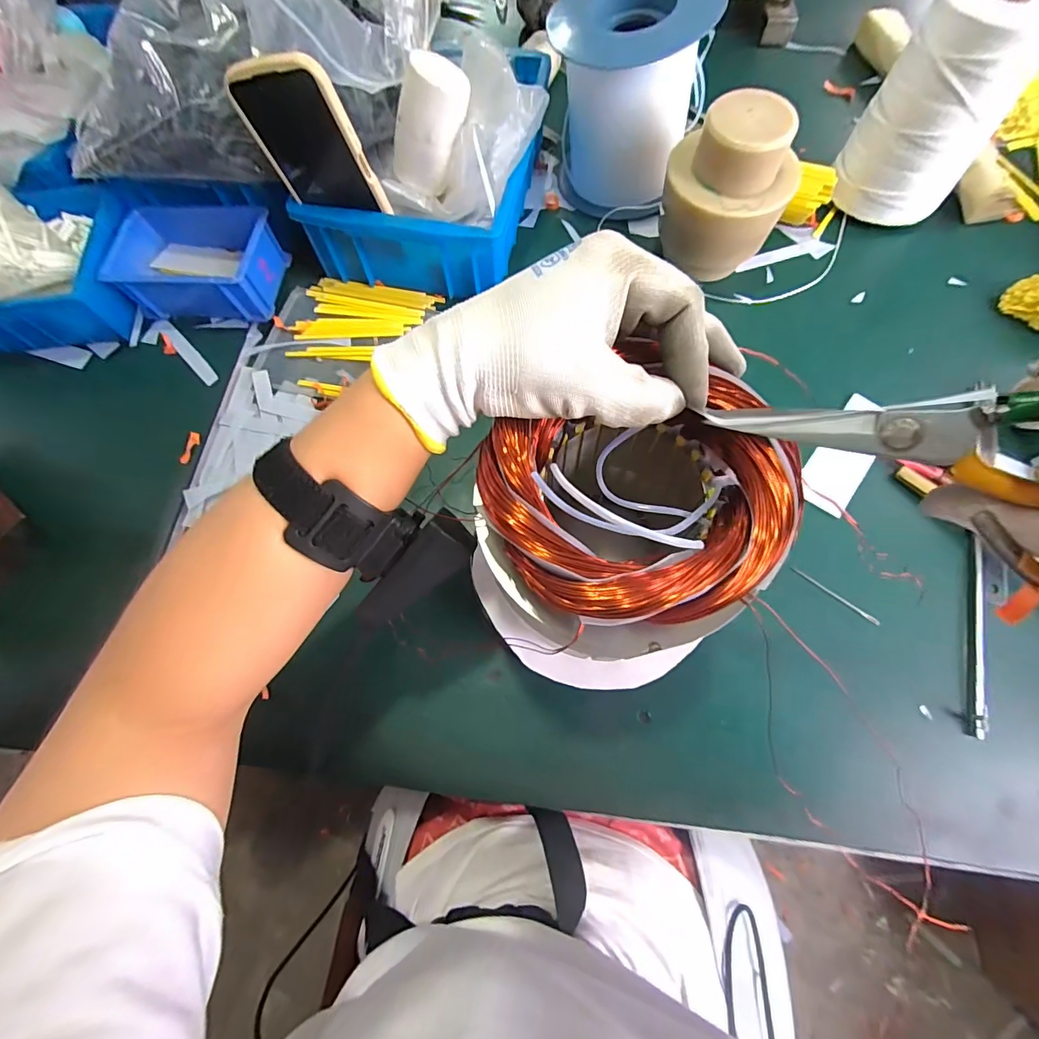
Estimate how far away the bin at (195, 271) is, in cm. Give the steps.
Endpoints: (105, 259), (289, 265)
True size: about 18.2 cm
Size in the image = sqrt((289 - 105)^2 + (265 - 259)^2) = 184 px
Focal length: about 460 px
Depth = focal length * true size / size in the image = 460 * 18.2 / 184 = 45.5 cm
